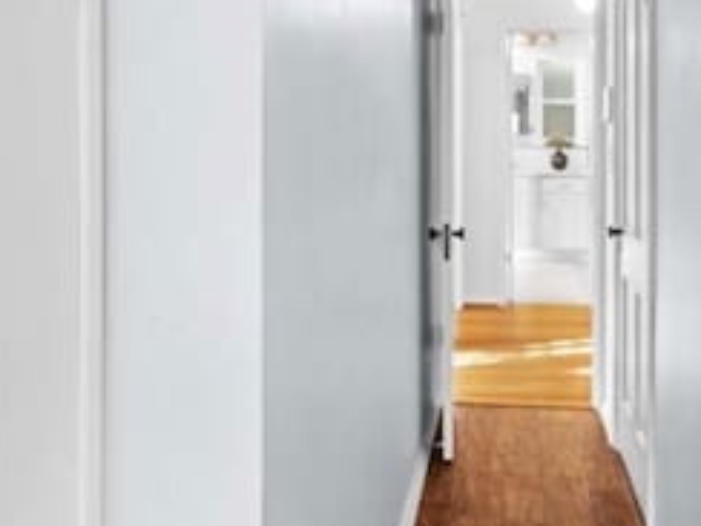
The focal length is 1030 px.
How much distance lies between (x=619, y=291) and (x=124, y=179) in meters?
3.48

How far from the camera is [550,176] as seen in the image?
9368 mm

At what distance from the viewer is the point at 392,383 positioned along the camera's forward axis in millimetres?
3136

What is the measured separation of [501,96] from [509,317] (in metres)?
2.00

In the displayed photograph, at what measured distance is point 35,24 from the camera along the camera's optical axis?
1170mm

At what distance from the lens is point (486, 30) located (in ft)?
29.2

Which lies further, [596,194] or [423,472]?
[596,194]

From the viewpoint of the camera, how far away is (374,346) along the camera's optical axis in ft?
8.91

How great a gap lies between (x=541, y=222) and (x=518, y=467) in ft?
17.8

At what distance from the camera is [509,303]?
8.80 meters

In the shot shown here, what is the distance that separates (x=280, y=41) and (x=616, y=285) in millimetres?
3374

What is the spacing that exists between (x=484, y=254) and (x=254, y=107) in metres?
7.73

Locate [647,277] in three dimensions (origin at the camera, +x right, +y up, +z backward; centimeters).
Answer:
(100, -5, -340)

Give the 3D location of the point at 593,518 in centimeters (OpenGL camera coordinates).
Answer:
(87, -90, -366)

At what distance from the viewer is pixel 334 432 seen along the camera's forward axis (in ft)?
6.73

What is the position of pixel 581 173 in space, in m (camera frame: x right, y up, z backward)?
(2.13, 0.82, -9.34)

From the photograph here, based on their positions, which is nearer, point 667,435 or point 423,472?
point 667,435

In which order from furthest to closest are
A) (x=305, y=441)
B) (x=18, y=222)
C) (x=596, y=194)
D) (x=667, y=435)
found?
(x=596, y=194) > (x=667, y=435) > (x=305, y=441) > (x=18, y=222)

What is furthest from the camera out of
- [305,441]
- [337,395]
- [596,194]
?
[596,194]

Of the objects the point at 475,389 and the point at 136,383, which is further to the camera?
the point at 475,389

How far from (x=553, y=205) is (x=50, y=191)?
8.57 m

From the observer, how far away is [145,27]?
1365 mm

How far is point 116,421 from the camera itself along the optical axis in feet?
4.56
